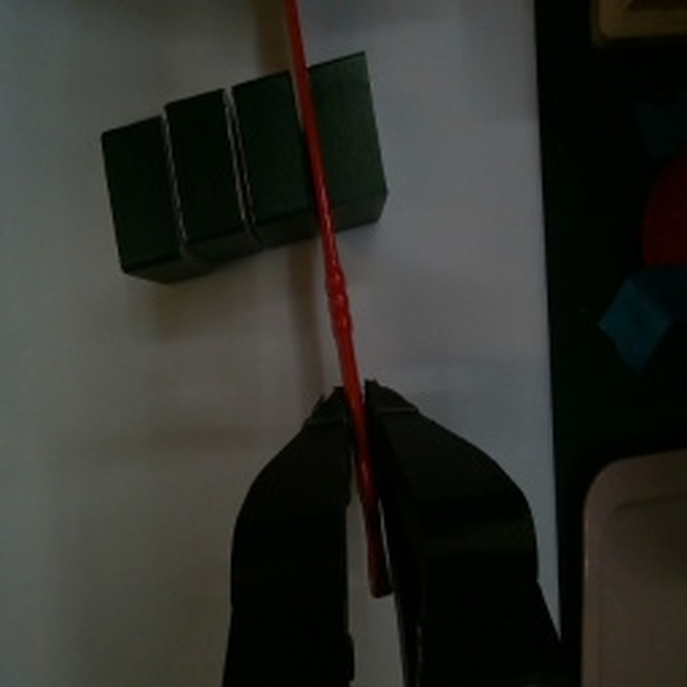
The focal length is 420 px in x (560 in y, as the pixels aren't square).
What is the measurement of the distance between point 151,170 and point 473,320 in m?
0.131

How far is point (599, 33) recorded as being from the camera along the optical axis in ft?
0.560

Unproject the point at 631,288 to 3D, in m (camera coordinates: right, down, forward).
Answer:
(0.124, -0.018, 0.180)

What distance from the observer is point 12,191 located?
17.6 cm

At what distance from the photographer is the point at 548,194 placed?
0.179 meters

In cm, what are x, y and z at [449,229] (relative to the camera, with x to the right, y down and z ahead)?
(4.4, -3.7, 17.9)

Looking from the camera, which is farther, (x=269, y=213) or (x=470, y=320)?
(x=470, y=320)

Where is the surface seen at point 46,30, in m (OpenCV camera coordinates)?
(-0.126, -0.098, 0.174)

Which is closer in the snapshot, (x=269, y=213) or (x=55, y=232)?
(x=269, y=213)

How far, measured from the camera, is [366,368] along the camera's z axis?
18.0cm

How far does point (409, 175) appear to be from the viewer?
17.8cm

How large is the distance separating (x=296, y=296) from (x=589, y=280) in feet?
0.414

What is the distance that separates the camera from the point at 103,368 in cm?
17.9

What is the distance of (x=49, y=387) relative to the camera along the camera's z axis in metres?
0.179

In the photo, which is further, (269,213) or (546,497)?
(546,497)

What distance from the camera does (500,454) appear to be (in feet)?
0.598

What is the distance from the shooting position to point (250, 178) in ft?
0.433

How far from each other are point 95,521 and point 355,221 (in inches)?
5.81

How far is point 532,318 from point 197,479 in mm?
154

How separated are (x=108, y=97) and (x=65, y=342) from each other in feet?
0.262

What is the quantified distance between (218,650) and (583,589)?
0.529 ft
